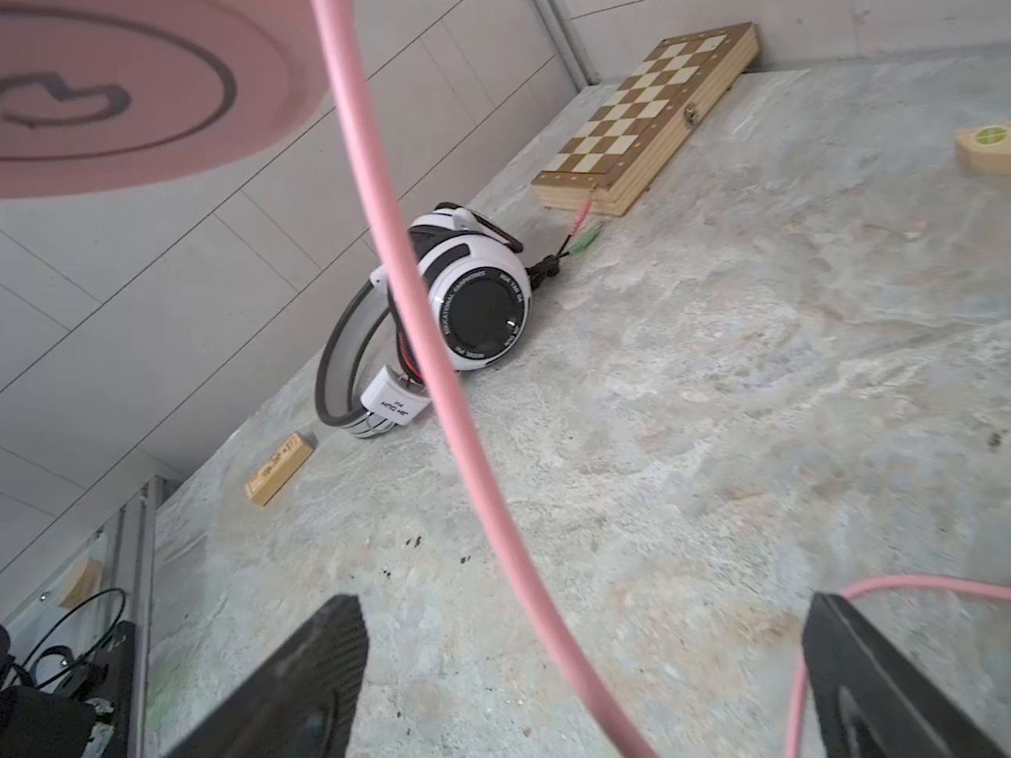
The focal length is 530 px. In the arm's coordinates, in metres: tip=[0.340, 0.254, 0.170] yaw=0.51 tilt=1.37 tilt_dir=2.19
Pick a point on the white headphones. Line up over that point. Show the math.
White headphones: at (475, 306)
Going straight down, the gripper lands: below the image
Gap right in the image ≈ -0.129 m
Gap up in the image ≈ 0.261 m
Image right, in the arm's axes = (cos(yaw), sin(yaw)) = (cos(0.51), sin(0.51)) = (0.873, 0.488)
Image up, in the arm's axes = (-sin(yaw), cos(yaw)) = (-0.488, 0.873)
Move = gap right * image right + gap up * image up = -0.129 * (0.873, 0.488) + 0.261 * (-0.488, 0.873) = (-0.240, 0.165) m
Goal = tip + move = (0.340, 0.254) + (-0.240, 0.165) = (0.100, 0.419) m
Length of the move = sqrt((-0.240)^2 + 0.165^2) = 0.291 m
Lined up already (within 0.02 m)? 0.291 >= 0.02, so no
